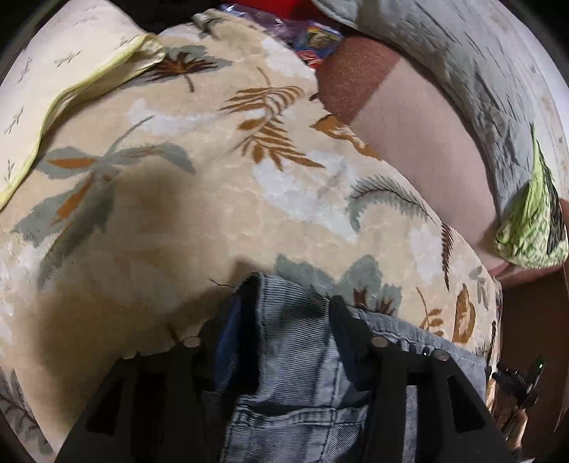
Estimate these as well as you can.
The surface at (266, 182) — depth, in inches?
6.8 inches or so.
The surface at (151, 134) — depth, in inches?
5.4 inches or so.
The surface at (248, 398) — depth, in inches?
3.4 inches or so.
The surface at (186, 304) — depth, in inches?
4.2 inches or so.
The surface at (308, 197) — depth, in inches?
7.5 inches or so.
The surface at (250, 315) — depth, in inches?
4.2 inches or so.
